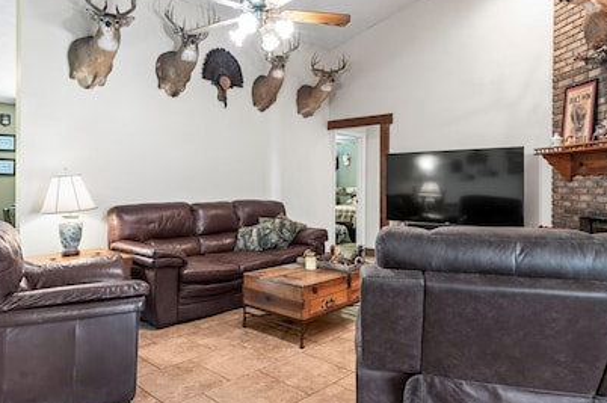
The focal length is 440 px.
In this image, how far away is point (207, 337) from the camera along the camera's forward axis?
11.4ft

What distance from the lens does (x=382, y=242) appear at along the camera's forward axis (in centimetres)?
178

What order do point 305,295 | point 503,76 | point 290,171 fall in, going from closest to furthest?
1. point 305,295
2. point 503,76
3. point 290,171

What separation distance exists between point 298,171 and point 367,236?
1547mm

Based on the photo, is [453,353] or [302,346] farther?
[302,346]

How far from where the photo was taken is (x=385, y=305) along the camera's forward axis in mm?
1695

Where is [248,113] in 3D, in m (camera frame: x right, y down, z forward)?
(-0.74, -1.16, 5.67)

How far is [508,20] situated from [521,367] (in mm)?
4683

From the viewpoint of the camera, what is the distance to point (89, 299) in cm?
216

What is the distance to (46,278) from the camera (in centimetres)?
238

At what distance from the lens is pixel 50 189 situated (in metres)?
3.50

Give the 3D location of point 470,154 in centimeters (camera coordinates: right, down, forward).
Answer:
(188, -55, 528)

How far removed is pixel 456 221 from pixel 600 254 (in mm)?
3802

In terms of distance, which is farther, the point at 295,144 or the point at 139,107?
the point at 295,144

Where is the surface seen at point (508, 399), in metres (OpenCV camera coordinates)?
(0.73, 0.71, 1.73)

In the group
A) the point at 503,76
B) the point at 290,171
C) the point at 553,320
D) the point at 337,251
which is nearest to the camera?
the point at 553,320

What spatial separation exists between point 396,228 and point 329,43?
5.37m

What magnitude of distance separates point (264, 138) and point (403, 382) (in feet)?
14.7

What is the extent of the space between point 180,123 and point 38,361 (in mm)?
3309

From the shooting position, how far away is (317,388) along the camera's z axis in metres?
2.70

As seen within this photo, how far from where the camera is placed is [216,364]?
2.96 m

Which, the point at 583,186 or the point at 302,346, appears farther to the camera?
the point at 583,186

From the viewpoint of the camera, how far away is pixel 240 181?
18.4 ft
